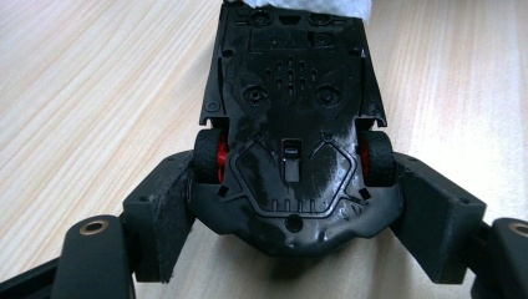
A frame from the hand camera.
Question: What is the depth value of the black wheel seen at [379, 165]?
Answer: Roughly 3.1in.

